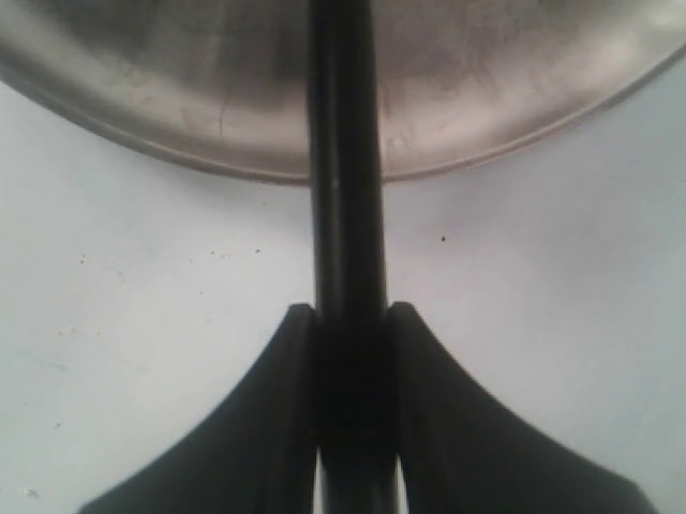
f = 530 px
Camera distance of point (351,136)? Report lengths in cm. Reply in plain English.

Roughly 11.1 centimeters from the viewpoint.

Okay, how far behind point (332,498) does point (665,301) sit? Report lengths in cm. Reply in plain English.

Close to 7.9 centimeters.

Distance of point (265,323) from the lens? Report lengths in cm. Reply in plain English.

Close to 17.6 centimeters.

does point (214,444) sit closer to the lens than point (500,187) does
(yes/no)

yes

